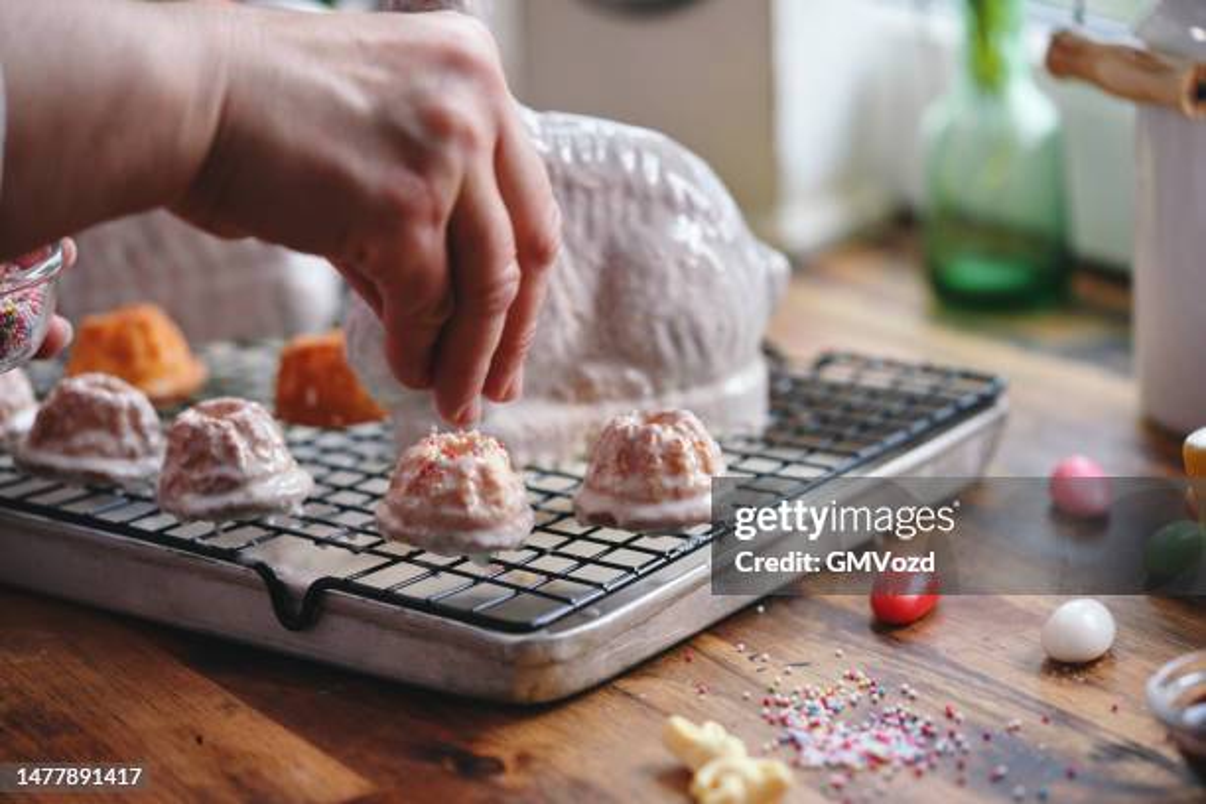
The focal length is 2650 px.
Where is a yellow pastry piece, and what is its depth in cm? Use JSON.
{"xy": [138, 353], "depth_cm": 93.6}
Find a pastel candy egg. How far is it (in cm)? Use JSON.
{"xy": [1078, 631], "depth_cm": 73.4}
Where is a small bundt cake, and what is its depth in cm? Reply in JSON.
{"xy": [229, 464], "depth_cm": 80.0}
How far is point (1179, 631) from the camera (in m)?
0.76
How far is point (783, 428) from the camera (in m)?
0.89
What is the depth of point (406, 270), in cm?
67.0
